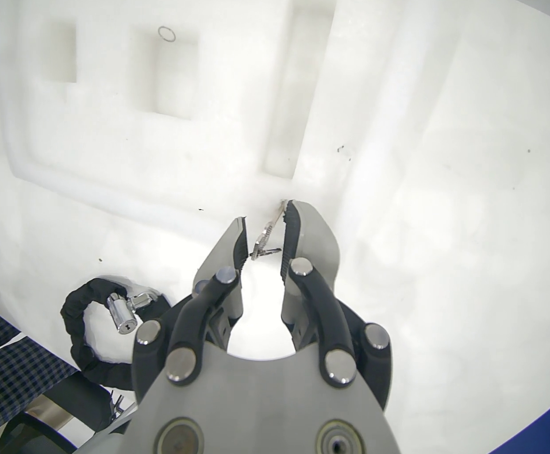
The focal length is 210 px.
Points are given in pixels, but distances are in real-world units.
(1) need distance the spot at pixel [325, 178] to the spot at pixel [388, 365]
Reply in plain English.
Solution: That's roughly 9.6 centimetres.
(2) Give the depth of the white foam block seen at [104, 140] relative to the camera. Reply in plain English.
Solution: The depth is 15.1 centimetres.
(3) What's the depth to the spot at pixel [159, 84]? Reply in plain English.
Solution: Estimated at 13.2 centimetres.
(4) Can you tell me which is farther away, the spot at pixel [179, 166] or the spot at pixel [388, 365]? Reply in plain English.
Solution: The spot at pixel [179, 166] is deeper.
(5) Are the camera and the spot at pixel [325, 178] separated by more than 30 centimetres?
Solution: Nope
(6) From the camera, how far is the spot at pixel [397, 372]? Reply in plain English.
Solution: Its depth is about 21.5 centimetres.
